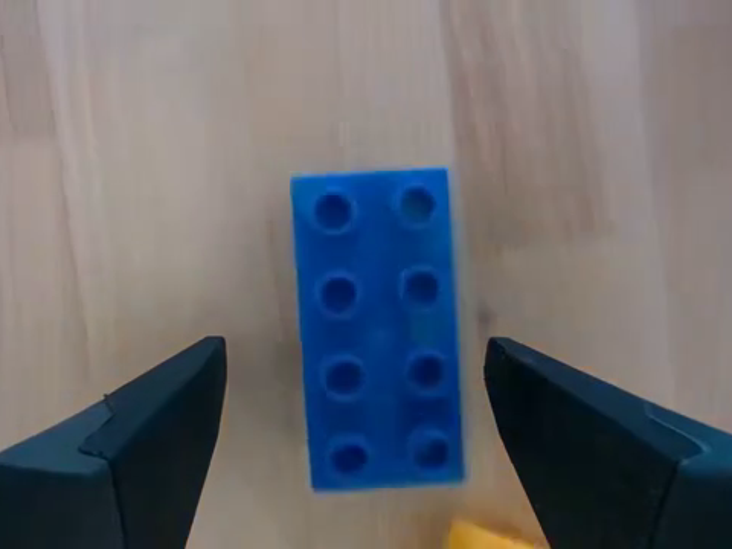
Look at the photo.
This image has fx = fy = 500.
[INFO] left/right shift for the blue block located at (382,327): right by 0.5cm
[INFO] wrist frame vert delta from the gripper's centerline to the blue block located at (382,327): up by 1.3cm
